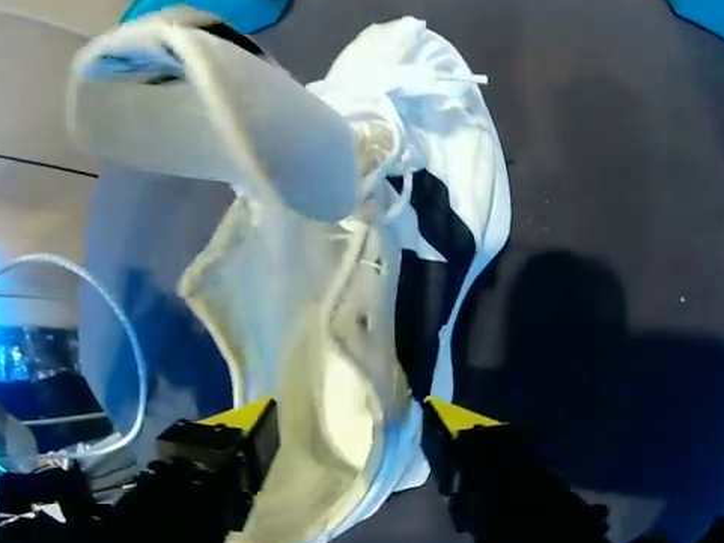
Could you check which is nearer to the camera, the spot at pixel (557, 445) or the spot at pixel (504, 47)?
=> The spot at pixel (557, 445).
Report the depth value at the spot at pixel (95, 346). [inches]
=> ~18in.
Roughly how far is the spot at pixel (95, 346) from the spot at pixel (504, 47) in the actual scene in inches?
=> ~31in.
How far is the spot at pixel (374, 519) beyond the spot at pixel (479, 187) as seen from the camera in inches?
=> ~2in.
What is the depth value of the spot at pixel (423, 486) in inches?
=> ~7in.
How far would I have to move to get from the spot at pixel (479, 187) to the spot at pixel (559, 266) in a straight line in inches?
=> ~3in.
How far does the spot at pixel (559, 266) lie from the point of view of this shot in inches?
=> ~6in.
